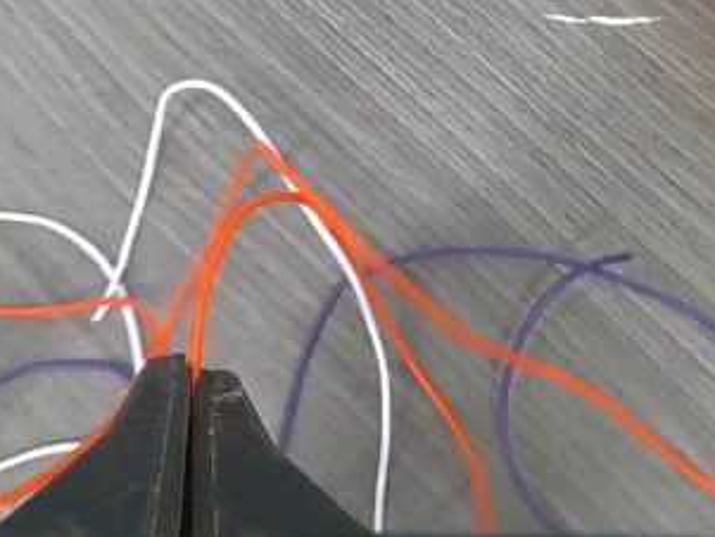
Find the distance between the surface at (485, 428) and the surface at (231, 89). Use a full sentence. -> The surface at (485, 428) and the surface at (231, 89) are 10.6 centimeters apart.
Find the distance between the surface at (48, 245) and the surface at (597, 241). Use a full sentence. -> The surface at (48, 245) and the surface at (597, 241) are 13.8 centimeters apart.
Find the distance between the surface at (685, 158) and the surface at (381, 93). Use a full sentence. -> The surface at (685, 158) and the surface at (381, 93) are 7.2 centimeters apart.
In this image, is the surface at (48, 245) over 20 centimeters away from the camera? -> yep
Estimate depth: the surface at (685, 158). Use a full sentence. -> Looking through the camera, the surface at (685, 158) is about 23.0 centimeters away.
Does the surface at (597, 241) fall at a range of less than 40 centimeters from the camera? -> yep
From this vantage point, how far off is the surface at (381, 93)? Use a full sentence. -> The picture puts the surface at (381, 93) at a depth of 23.7 centimeters.
